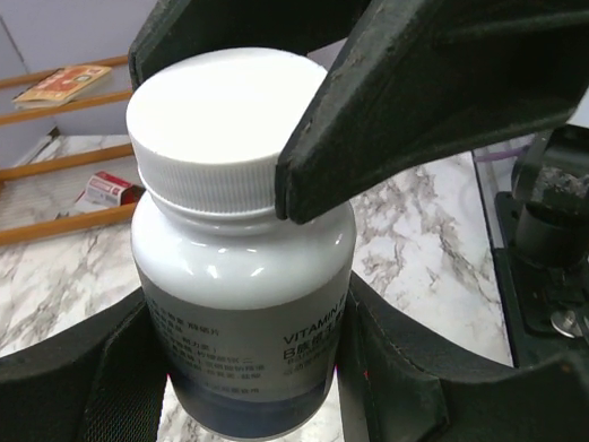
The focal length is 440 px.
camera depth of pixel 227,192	2.8 inches.
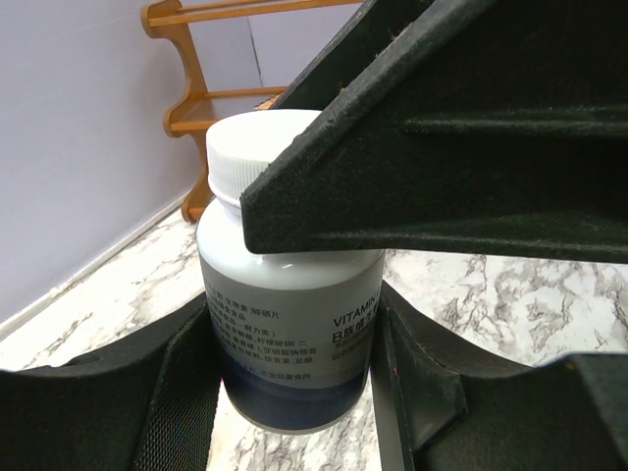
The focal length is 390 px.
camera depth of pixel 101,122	22.5 inches.
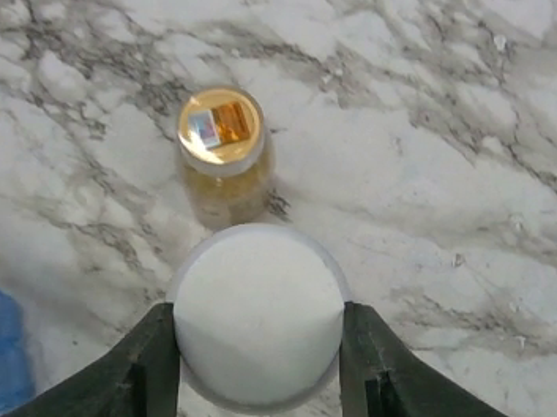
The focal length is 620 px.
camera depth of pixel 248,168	11.3 inches.
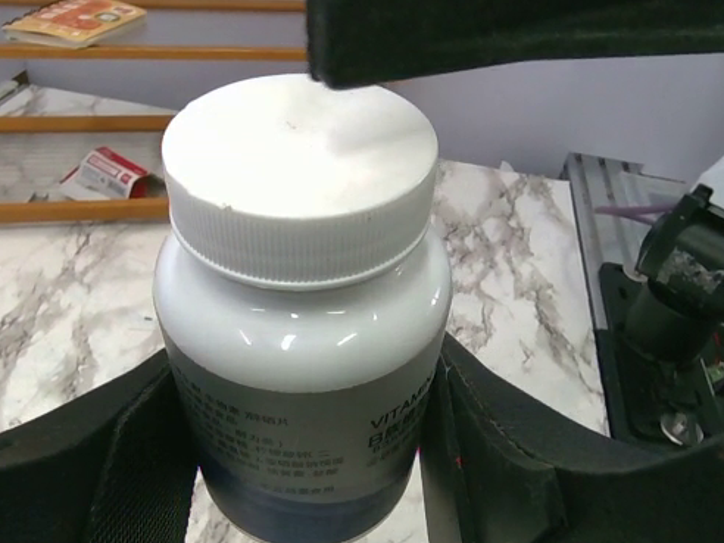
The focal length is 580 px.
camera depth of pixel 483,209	25.1 inches.
